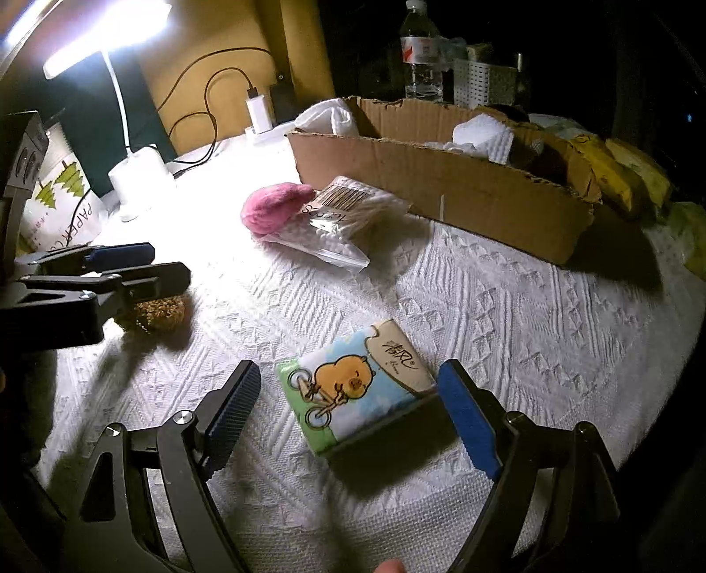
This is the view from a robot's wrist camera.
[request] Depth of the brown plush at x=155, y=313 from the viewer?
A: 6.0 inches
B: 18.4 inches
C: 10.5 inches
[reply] A: 6.0 inches
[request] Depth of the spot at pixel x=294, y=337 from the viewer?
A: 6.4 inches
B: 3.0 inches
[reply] A: 6.4 inches
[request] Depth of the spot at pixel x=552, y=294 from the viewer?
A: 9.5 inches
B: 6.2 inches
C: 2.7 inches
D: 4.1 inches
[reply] B: 6.2 inches
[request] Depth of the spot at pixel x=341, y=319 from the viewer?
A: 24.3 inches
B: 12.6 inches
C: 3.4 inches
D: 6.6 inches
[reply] D: 6.6 inches
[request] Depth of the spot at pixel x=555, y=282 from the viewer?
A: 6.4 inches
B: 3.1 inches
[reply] A: 6.4 inches
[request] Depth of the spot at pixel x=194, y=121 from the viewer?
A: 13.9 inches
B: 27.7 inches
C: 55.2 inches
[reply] A: 13.9 inches
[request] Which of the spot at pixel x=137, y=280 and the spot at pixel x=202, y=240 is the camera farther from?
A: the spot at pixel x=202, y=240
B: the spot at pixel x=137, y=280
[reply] A: the spot at pixel x=202, y=240
